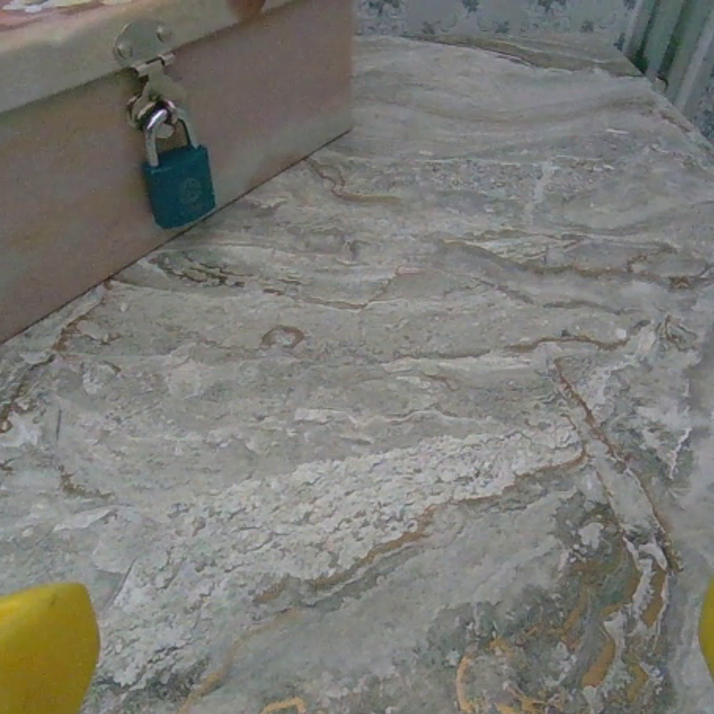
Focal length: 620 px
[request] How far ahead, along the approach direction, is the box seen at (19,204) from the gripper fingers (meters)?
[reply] Approximately 0.125m
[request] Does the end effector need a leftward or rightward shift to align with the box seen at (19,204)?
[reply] Left
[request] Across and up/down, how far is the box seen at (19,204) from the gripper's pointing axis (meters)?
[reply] 0.117m left; 0.040m up
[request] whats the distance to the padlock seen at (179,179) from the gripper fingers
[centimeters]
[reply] Approximately 19.0cm
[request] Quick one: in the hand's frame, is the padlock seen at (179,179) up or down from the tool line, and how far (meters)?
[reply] 0.042m up
